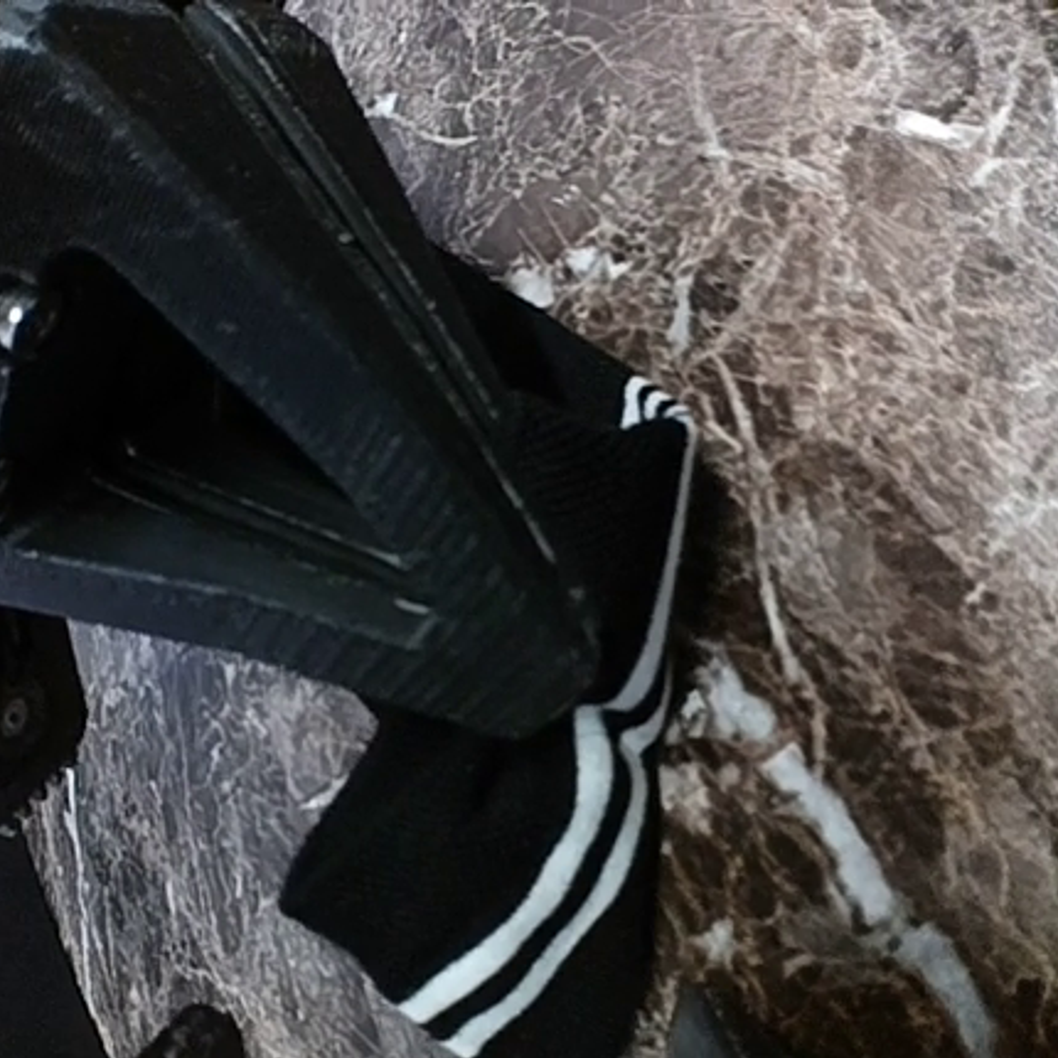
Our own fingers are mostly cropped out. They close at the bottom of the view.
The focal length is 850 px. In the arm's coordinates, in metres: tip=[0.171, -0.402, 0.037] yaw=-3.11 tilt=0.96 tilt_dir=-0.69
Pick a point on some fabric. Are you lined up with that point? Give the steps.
Fabric: pixel (476, 867)
Going straight down, the gripper lands at: (465, 1038)
Offset right in the image ≈ 0.007 m
Offset up in the image ≈ 0.023 m
Image right, in the arm's axes = (cos(yaw), sin(yaw)) = (cos(-3.11), sin(-3.11)) = (-1.000, -0.032)
Image up, in the arm's axes = (-sin(yaw), cos(yaw)) = (0.032, -1.000)
Move = offset right · image right + offset up · image up = 0.007 · (-1.000, -0.032) + 0.023 · (0.032, -1.000) = (-0.006, -0.023) m
Goal = tip + move = (0.171, -0.402) + (-0.006, -0.023) = (0.165, -0.425) m
Length of the move = √((-0.006)² + (-0.023)²) = 0.024 m
Lined up (within 0.02 m)? 0.024 ≥ 0.02, so no
